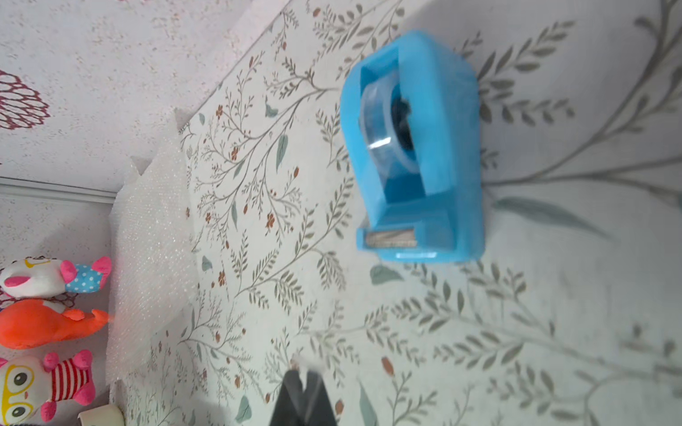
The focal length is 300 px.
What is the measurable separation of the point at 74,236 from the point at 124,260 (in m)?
0.252

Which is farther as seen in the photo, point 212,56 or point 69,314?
point 69,314

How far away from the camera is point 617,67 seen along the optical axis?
128 millimetres

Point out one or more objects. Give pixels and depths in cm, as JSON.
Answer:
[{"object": "blue tape dispenser", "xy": [415, 151], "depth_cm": 14.1}]

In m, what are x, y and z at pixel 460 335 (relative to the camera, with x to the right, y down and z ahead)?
(0.057, 0.056, 0.155)

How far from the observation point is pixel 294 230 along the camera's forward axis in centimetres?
24.8

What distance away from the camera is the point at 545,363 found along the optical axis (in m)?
0.133

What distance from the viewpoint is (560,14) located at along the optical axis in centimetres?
14.2

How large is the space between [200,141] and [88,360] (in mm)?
629

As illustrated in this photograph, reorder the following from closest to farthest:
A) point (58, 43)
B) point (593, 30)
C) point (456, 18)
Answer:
point (593, 30) → point (456, 18) → point (58, 43)

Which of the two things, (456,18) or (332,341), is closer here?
(456,18)

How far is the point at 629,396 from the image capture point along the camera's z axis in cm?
11.7

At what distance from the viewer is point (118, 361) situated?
0.588 metres

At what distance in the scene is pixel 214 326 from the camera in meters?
0.329

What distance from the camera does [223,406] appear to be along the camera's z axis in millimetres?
300

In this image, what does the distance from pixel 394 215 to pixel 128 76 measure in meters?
0.447

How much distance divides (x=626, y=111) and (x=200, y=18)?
380mm

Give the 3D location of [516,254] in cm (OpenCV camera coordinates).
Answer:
(7.6, 1.7, 14.3)
